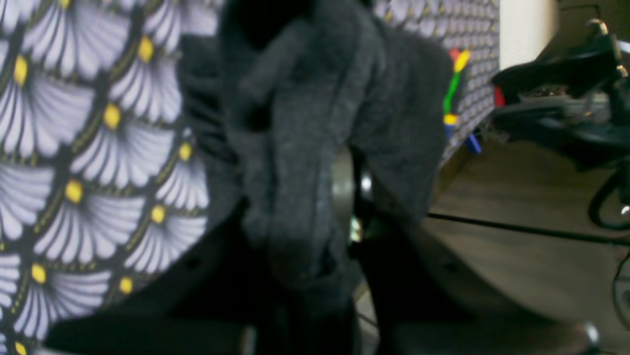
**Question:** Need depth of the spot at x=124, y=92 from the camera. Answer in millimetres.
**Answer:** 96 millimetres

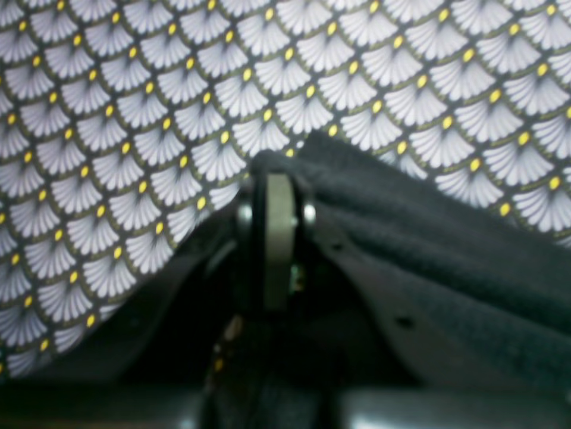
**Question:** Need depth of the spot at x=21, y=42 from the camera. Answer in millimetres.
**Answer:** 205 millimetres

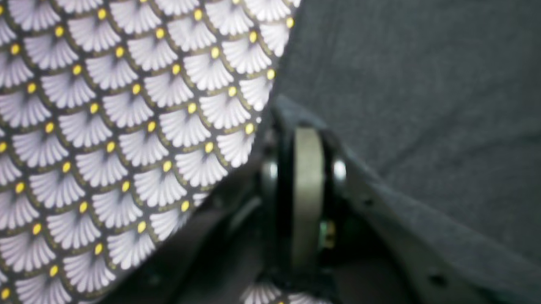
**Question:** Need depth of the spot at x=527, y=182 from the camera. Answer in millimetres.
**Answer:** 215 millimetres

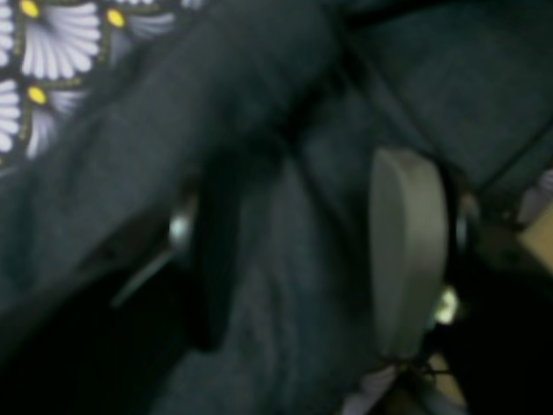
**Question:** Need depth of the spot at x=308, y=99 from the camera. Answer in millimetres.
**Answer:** 167 millimetres

